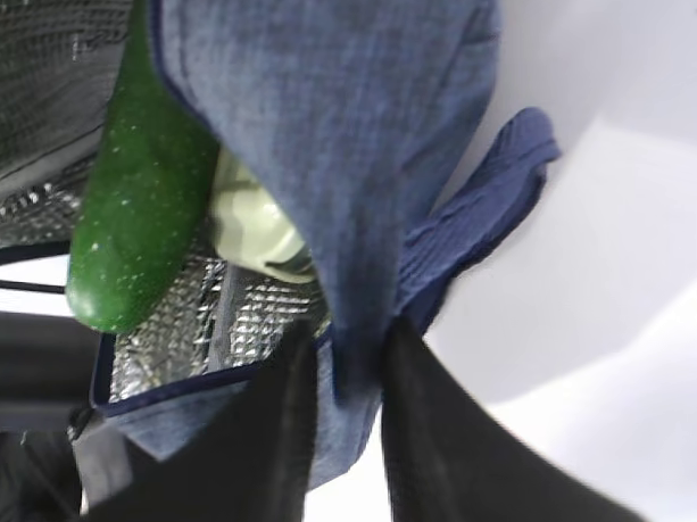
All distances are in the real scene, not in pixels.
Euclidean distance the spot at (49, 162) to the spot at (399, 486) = 208 millimetres
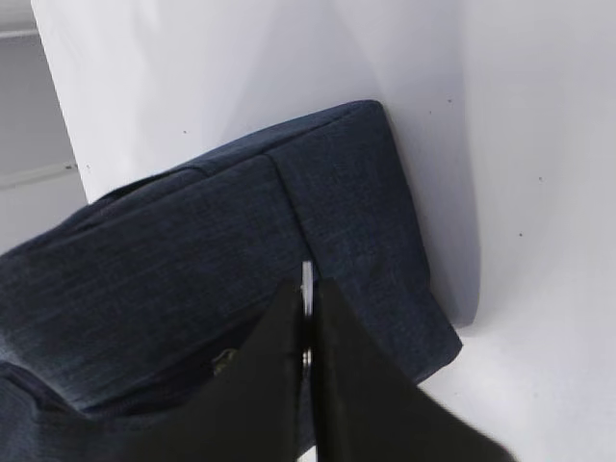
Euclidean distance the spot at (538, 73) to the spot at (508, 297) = 97 millimetres
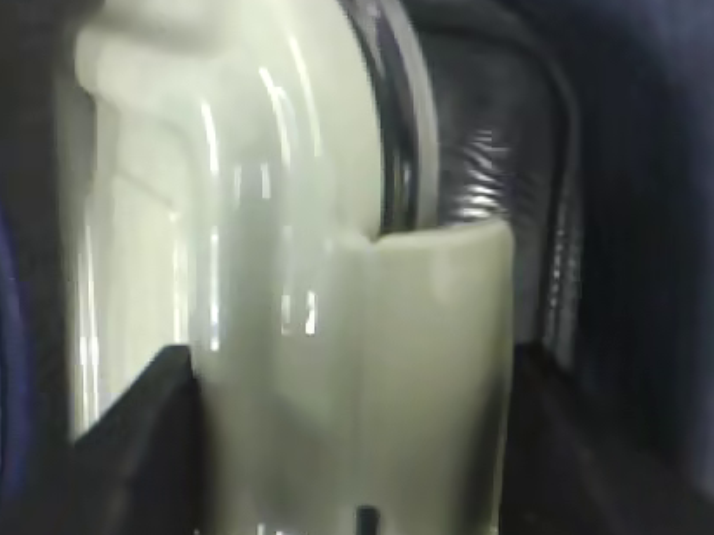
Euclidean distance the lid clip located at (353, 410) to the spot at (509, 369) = 24 millimetres
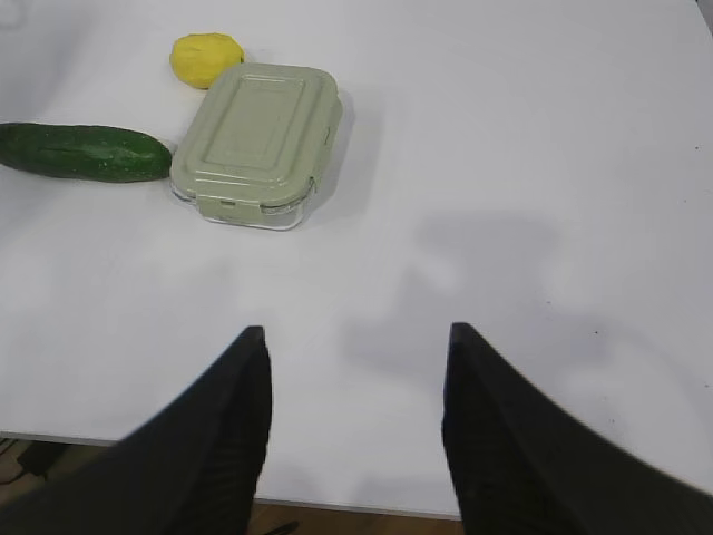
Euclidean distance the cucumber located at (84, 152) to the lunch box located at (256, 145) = 145 millimetres
